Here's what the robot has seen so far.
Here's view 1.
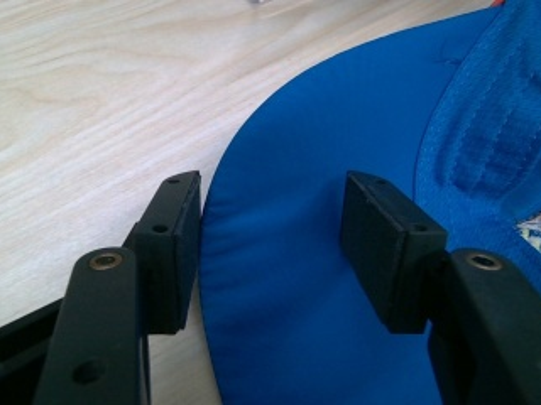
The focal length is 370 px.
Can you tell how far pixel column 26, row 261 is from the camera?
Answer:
0.109 m
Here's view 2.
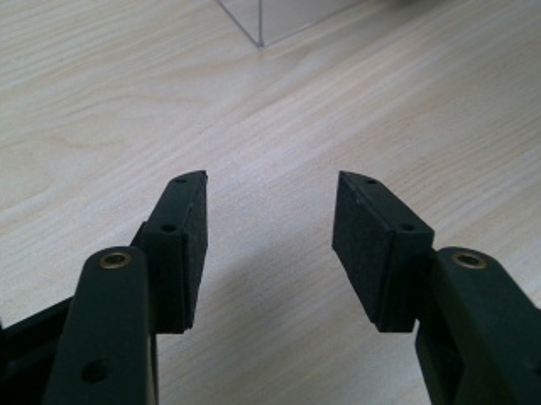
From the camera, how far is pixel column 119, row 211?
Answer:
0.135 m
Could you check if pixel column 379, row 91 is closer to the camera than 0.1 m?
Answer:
no
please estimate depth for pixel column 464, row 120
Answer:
0.157 m
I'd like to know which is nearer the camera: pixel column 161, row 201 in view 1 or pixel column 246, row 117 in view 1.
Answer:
pixel column 161, row 201 in view 1
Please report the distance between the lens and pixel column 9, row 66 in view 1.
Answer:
0.134 m
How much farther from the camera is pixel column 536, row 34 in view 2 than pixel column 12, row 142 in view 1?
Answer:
0.058 m
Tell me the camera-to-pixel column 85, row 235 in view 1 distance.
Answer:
0.113 m
